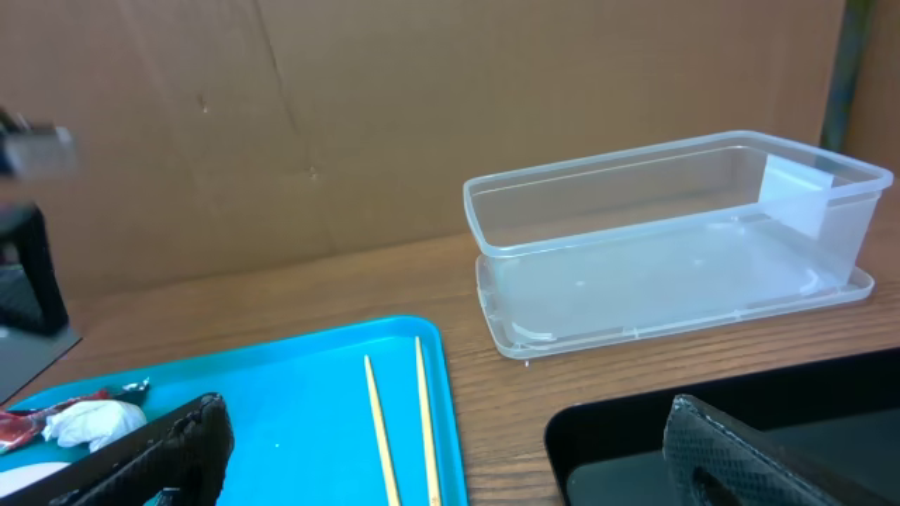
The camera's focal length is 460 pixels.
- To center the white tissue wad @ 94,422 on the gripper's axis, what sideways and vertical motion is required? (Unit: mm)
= 273 left, 194 down
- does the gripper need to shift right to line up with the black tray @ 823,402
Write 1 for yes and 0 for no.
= 1
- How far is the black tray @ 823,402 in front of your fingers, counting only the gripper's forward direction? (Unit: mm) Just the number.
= 142
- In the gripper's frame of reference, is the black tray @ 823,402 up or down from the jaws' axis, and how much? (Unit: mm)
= 127 down
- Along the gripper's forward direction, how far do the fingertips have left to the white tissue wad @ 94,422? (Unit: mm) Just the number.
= 189
